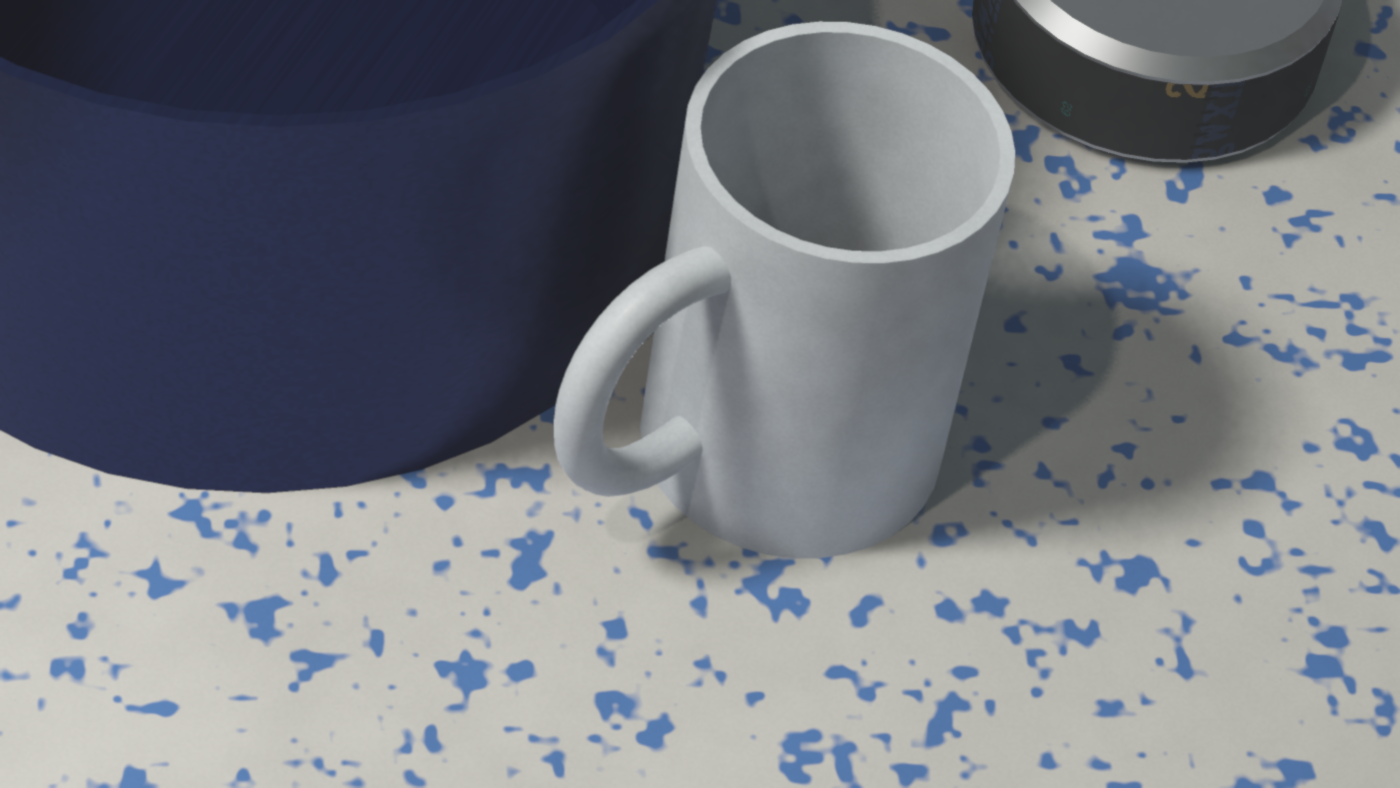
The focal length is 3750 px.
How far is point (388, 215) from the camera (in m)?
0.732
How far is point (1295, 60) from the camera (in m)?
0.869
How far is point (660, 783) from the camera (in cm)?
75.8
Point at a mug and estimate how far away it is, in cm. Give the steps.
Position in the image: (789, 330)
Opposite edges: (712, 533), (894, 31)
Size in the image = √((894 - 712)² + (533 - 31)²) = 534 px
Physical size ≈ 11.4 cm
Distance = focal length × physical size / size in the image = 3750 × 11.4 / 534 = 80.1 cm
